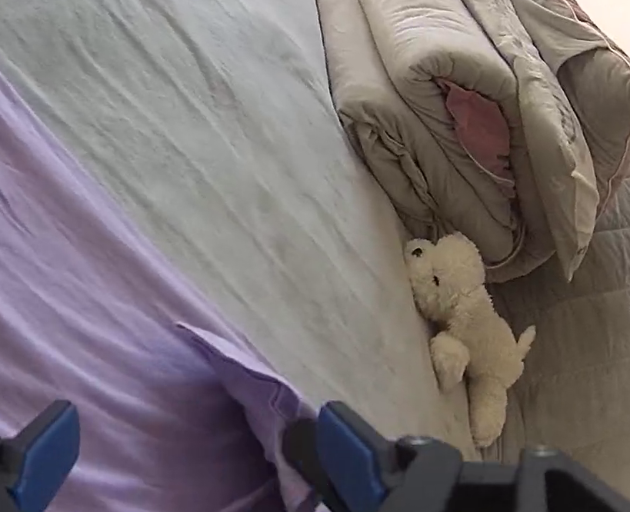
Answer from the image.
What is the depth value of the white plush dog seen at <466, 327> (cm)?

77.4 cm

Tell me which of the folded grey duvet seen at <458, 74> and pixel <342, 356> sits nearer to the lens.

pixel <342, 356>

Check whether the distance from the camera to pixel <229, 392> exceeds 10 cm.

yep

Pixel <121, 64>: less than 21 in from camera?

yep

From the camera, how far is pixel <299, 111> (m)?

0.597 m

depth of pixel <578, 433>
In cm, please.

87.1 cm

